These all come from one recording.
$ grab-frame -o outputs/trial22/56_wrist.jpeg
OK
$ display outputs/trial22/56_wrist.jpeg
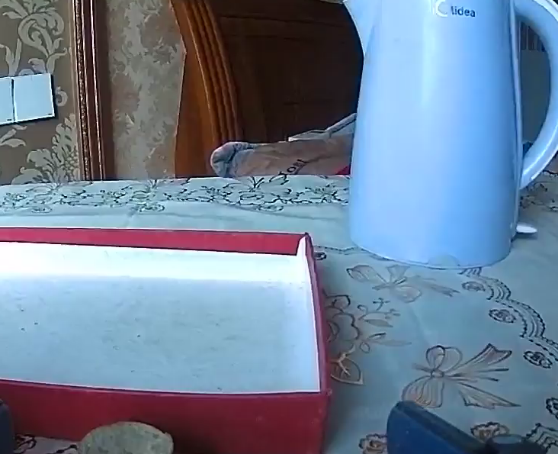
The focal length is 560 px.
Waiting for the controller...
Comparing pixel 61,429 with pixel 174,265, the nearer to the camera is pixel 61,429.
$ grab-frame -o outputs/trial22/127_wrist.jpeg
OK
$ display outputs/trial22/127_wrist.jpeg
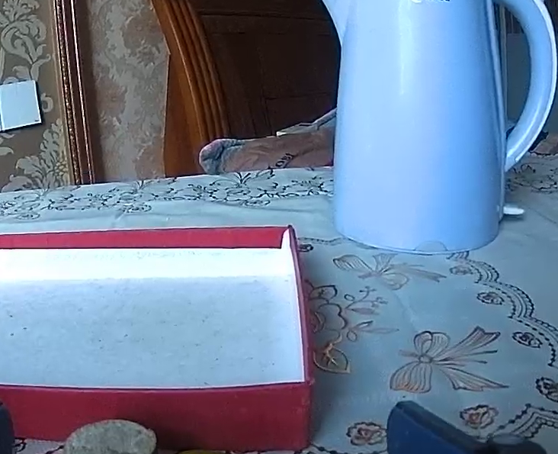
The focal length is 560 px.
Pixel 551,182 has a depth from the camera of 64.3 centimeters.
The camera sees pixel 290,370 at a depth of 27.6 centimeters.
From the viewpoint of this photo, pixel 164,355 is 29.0 centimeters away.
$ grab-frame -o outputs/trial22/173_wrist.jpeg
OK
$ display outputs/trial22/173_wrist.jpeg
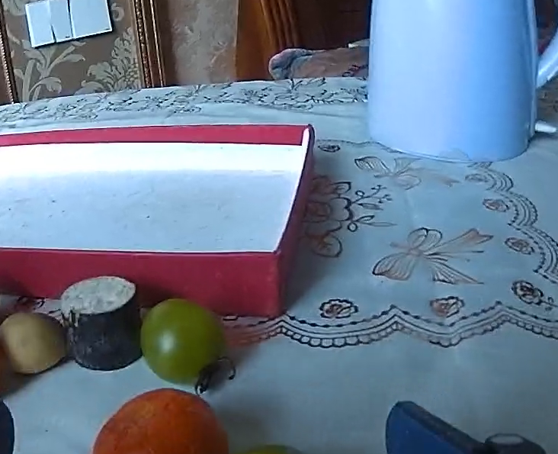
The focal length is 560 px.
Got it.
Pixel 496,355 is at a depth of 22.6 centimeters.
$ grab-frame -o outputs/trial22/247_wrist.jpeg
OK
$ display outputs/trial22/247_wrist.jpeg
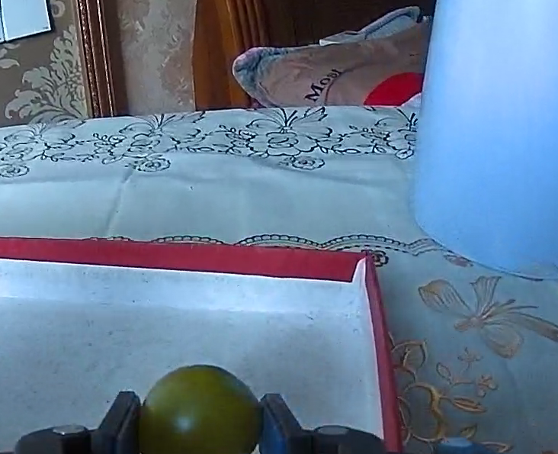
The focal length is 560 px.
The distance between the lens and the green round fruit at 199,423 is 11.8 centimeters.
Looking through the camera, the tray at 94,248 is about 26.7 centimeters away.
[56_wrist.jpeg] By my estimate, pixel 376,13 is 43.4 centimeters from the camera.
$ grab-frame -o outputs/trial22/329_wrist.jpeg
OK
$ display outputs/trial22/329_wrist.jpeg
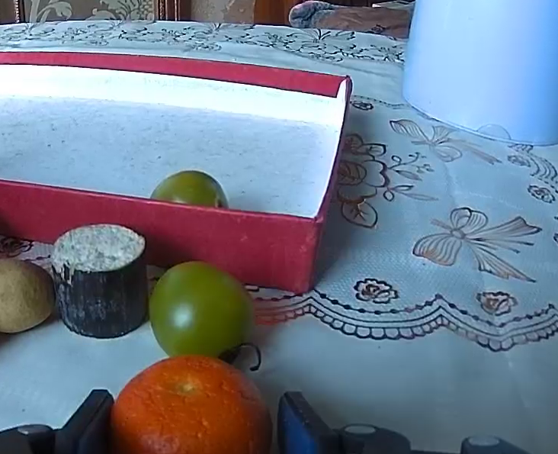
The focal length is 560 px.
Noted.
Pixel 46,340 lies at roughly 18.6 centimeters from the camera.
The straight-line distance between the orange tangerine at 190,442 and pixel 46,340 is 9.0 centimeters.
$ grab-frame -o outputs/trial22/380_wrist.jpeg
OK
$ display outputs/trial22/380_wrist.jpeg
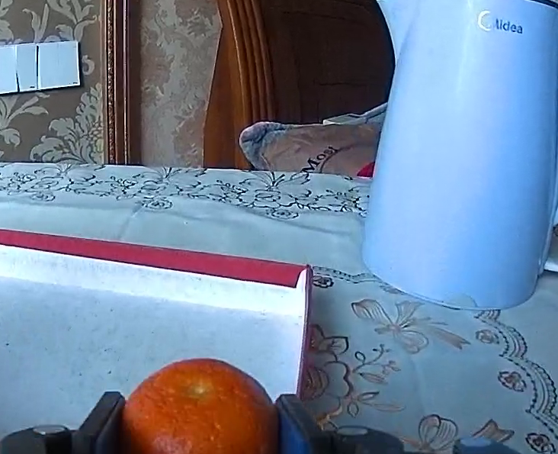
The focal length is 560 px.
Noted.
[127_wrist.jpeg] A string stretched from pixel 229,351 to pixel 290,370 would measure 3.8 centimeters.
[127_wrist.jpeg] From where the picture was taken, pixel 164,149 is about 135.9 centimeters away.
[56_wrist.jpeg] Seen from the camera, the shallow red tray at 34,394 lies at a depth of 20.5 centimeters.
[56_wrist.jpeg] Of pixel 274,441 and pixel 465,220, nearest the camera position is pixel 274,441.
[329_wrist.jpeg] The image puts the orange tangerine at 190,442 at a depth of 12.1 centimeters.
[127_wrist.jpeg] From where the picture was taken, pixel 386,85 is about 42.9 centimeters away.
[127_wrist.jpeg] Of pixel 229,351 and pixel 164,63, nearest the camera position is pixel 229,351.
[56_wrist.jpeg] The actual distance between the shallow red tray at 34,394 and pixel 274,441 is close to 9.8 centimeters.
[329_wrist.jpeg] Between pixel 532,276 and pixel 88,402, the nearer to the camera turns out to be pixel 88,402.
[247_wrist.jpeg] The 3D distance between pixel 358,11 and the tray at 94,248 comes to 129.9 centimeters.
